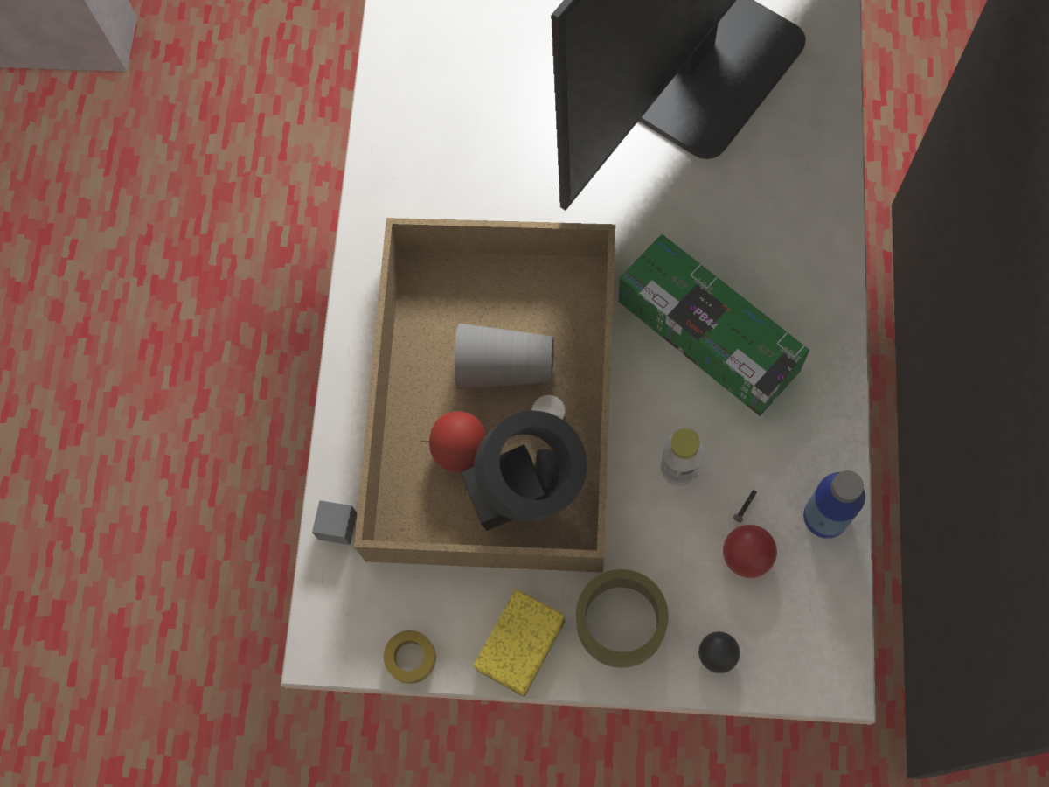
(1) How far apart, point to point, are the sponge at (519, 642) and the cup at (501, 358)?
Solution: About 0.31 meters.
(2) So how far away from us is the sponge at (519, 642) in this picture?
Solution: About 1.38 meters.
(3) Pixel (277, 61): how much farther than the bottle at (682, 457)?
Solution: About 1.11 meters.
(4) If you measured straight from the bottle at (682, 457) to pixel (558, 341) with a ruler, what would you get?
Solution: About 0.23 meters.
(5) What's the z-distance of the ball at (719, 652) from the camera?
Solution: About 1.35 meters.
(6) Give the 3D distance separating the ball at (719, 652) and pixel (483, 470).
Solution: About 0.31 meters.
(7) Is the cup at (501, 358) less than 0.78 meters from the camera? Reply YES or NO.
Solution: NO.
